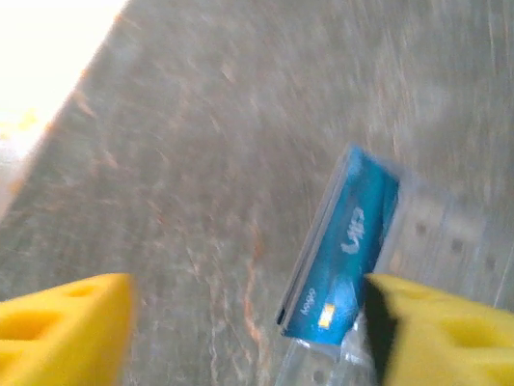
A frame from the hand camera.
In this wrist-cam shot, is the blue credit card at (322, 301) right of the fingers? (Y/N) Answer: Y
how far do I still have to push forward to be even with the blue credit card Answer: The fingertips would come level with the blue credit card after a forward move of 6.4 cm.
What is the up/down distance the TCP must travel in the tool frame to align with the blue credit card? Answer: In the eye-in-hand camera, the up/down gap between the gripper's aim and the blue credit card is 7.0 cm down.
